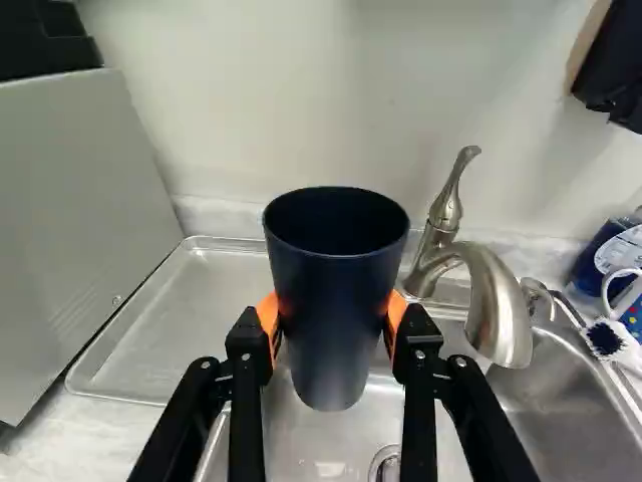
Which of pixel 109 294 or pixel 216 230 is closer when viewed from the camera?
pixel 109 294

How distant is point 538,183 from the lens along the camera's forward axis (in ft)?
1.37

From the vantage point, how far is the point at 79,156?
0.28 metres

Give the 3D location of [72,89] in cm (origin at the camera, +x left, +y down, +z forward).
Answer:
(29.6, -18.5, 26.3)

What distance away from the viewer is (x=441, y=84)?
346 mm

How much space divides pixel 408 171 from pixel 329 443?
0.48 m

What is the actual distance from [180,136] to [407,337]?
50.7 centimetres

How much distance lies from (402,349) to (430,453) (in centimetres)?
4.8

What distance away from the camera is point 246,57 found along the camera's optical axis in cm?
35.0

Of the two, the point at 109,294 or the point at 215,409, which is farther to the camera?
the point at 109,294

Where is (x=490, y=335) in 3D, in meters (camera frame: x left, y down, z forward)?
(-0.130, 0.069, 0.194)

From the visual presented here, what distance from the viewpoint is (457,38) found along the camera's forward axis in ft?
1.03

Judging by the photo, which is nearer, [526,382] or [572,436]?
[572,436]

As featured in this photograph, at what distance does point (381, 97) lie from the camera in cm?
36.5

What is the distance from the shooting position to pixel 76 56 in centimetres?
27.0

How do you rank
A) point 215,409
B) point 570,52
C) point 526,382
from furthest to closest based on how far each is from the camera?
point 526,382 > point 570,52 > point 215,409

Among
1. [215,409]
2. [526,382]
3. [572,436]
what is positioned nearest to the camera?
[215,409]

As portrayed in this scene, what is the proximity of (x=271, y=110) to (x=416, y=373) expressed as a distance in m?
0.42

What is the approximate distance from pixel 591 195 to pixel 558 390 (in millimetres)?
351

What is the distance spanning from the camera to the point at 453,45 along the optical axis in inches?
12.52

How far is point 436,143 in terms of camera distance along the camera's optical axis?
0.40 meters

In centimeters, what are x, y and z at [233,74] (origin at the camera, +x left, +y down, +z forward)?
(14.9, -27.1, 36.6)

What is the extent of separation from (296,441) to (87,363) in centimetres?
31.2
